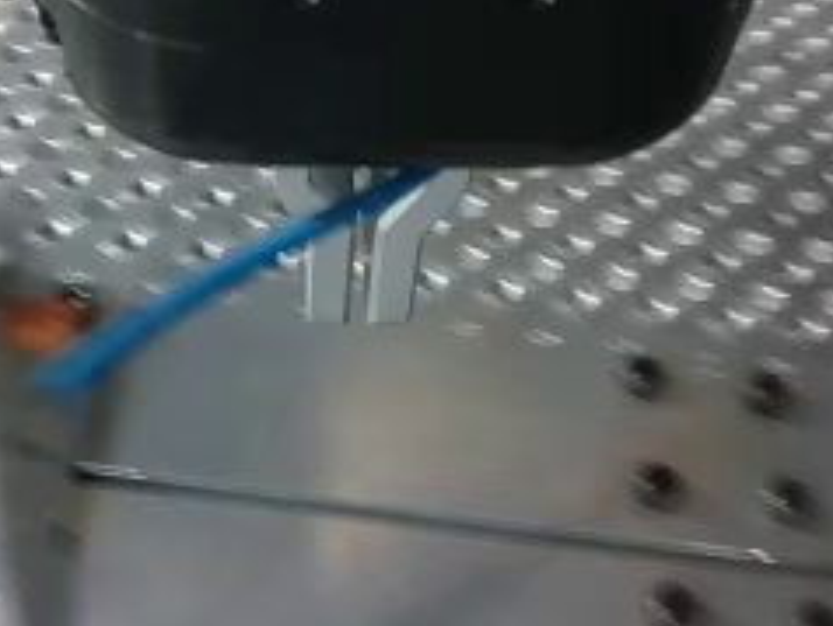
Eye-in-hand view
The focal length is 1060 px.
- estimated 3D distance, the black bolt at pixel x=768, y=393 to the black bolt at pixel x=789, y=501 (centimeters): 3
